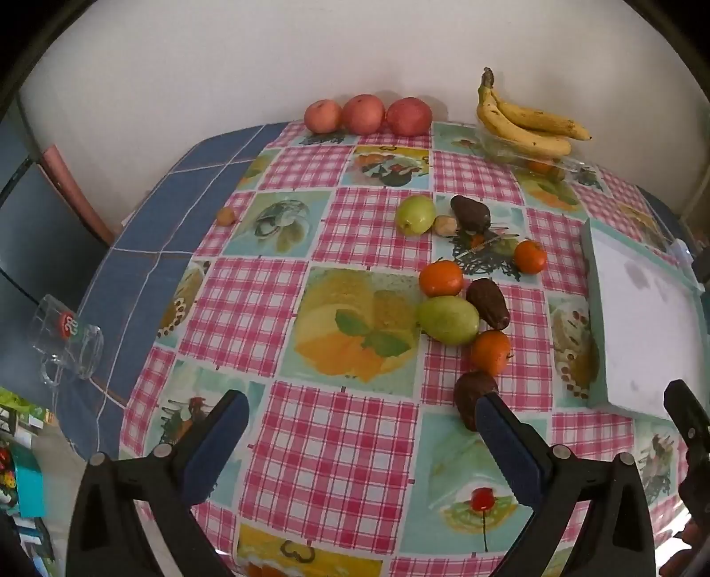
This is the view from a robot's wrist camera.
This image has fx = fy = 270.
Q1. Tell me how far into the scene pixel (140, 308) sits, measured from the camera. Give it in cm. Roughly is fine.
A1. 28 cm

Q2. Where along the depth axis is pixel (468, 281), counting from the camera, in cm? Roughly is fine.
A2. 25 cm

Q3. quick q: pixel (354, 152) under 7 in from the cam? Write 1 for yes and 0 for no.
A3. 0

